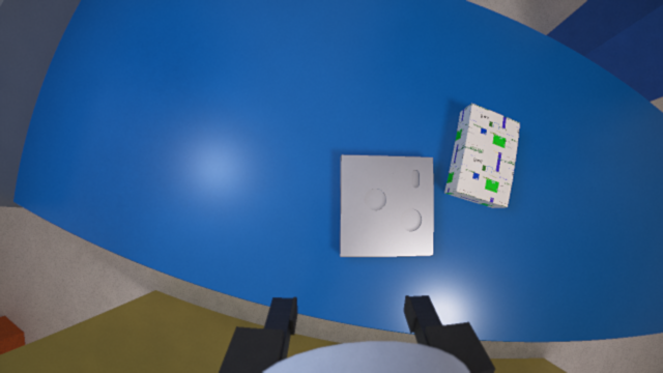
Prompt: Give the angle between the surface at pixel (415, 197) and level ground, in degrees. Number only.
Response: 0

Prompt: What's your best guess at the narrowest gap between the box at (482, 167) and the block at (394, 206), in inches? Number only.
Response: 0.9

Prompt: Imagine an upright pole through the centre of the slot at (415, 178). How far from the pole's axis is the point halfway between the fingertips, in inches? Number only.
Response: 5.1

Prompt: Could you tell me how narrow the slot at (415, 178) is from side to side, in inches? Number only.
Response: 0.4

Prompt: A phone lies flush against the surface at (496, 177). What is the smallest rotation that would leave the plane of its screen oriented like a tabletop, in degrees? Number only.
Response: 0

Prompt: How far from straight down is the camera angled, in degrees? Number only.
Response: 5

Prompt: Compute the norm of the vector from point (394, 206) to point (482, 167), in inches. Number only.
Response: 4.8

